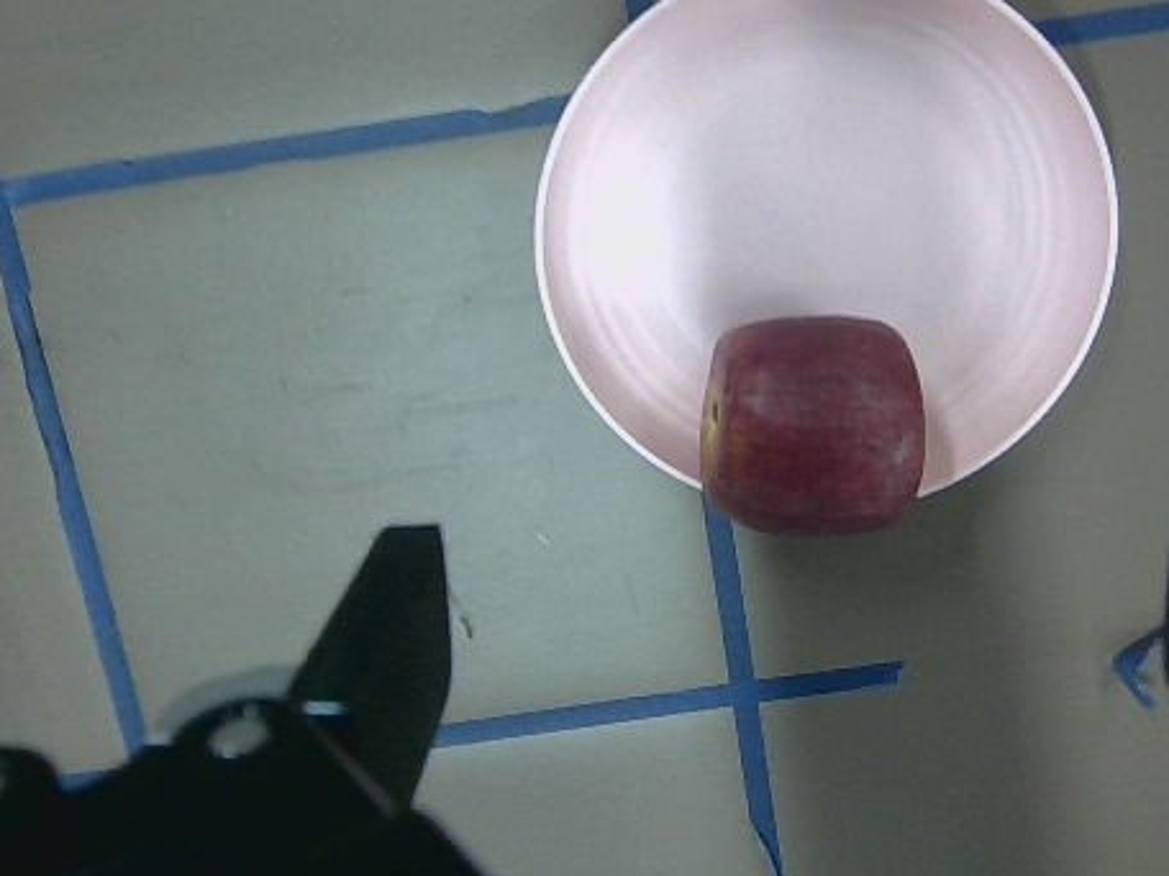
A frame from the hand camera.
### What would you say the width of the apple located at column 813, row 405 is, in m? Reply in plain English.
From the image, the width of the apple located at column 813, row 405 is estimated at 0.070 m.

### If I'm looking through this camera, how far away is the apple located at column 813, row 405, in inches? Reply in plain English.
The distance between the lens and the apple located at column 813, row 405 is 14.4 in.

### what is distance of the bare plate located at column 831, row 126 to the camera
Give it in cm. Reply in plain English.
Relative to the camera, the bare plate located at column 831, row 126 sits at a depth of 42.0 cm.

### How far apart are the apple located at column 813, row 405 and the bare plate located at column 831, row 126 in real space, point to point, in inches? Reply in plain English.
distance from the apple located at column 813, row 405 to the bare plate located at column 831, row 126 is roughly 4.2 in

